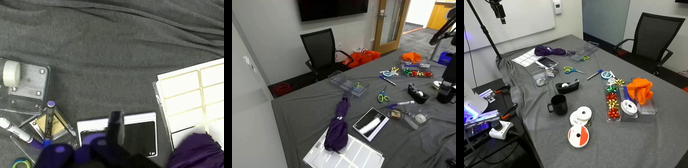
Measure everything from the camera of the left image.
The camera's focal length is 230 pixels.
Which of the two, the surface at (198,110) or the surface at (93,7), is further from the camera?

surface at (198,110)

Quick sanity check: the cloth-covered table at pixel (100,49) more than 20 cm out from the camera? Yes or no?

Yes

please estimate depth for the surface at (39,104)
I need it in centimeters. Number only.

56.3

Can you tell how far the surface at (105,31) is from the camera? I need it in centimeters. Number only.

54.4

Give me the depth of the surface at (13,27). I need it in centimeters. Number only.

53.0

